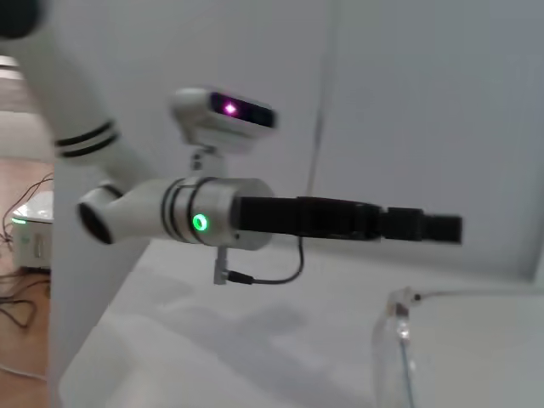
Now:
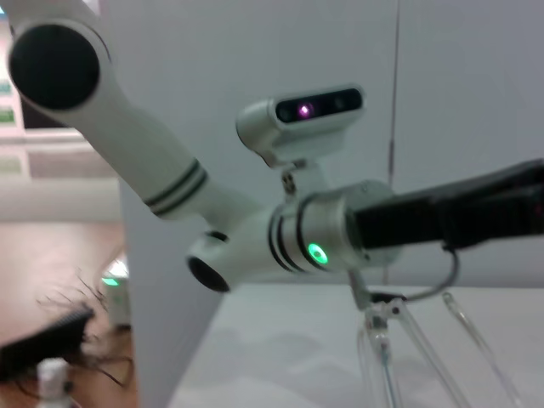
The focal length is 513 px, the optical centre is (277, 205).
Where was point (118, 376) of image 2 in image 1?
[20, 317]
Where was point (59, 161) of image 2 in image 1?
out of view
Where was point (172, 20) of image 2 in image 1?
out of view
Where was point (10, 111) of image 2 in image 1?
out of view
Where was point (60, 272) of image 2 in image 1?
out of view
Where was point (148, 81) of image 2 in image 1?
[101, 24]
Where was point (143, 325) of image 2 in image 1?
[63, 261]
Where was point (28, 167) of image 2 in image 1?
out of view
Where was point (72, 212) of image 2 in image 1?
out of view
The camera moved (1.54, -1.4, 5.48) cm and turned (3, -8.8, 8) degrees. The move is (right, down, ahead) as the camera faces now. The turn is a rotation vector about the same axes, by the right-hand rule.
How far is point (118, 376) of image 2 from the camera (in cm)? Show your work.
In image 1: (20, 317)
Lens distortion: small
Without the rotation = (20, 317) rotated by (-3, 8.8, -8) degrees = (128, 366)
Parallax in x = 128 - 118 = 10 px
Pixels from centre = 128 - 277 = -149 px
Depth = (focal length × move right - pixels from centre × move ahead) / parallax = (513 × 1.54 - (-149) × 5.48) / 10 = (790.02 - (-816.52)) / 10 = 1606.54 / 10 = 160.7 cm
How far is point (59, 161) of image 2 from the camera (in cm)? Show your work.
In image 1: out of view, so can't triangulate
Depth by eye ≈ 432.5 cm
